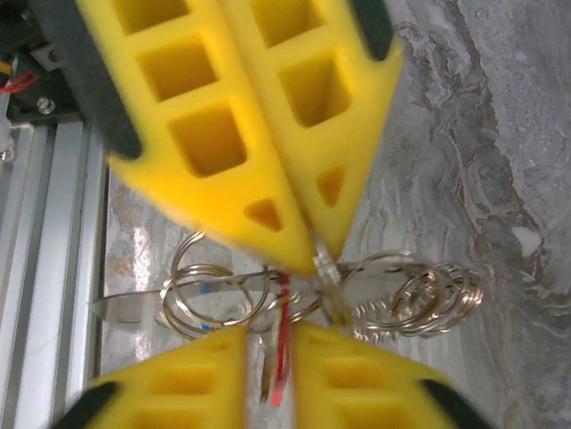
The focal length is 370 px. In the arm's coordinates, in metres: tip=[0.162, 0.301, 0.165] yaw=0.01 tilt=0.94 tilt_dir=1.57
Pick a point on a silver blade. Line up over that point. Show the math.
Silver blade: pixel (126, 309)
Where the gripper would land: (270, 377)
Gap right in the picture ≈ -0.091 m
Gap up in the picture ≈ 0.041 m
Picture right, in the arm's axes = (cos(yaw), sin(yaw)) = (cos(0.01), sin(0.01)) = (1.000, 0.010)
Picture up, in the arm's axes = (-sin(yaw), cos(yaw)) = (-0.010, 1.000)
Move = gap right * picture right + gap up * picture up = -0.091 * (1.000, 0.010) + 0.041 * (-0.010, 1.000) = (-0.091, 0.040) m
New position = tip + move = (0.162, 0.301) + (-0.091, 0.040) = (0.071, 0.341) m
Length of the move = sqrt((-0.091)^2 + 0.040^2) = 0.099 m
Lined up before moving (within 0.02 m)? 0.099 >= 0.02, so no
